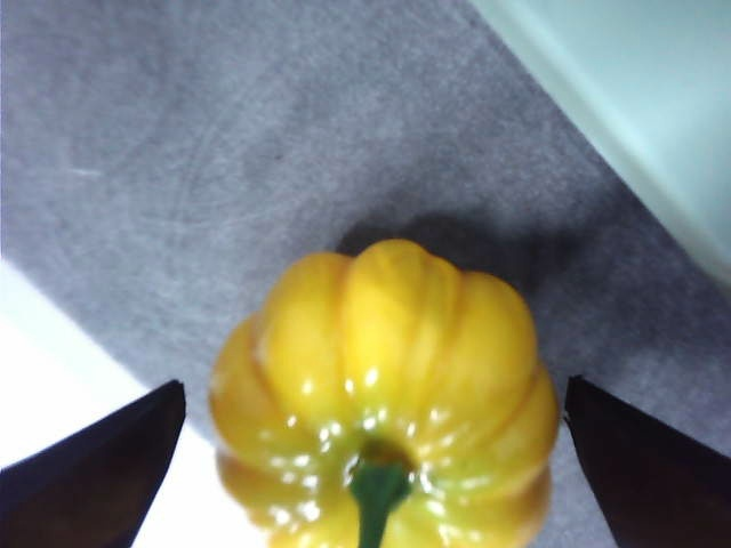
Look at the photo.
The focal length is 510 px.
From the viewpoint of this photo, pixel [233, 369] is 11.2 centimetres away.
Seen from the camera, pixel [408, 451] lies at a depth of 10.1 centimetres.
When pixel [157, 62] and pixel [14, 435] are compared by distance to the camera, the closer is pixel [157, 62].
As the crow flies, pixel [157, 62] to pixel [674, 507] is 15.2 centimetres.
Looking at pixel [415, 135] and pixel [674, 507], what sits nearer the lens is pixel [674, 507].
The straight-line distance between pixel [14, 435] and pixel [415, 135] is 17.3 centimetres.
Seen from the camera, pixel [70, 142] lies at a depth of 14.7 centimetres.
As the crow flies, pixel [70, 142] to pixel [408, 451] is 12.7 centimetres.
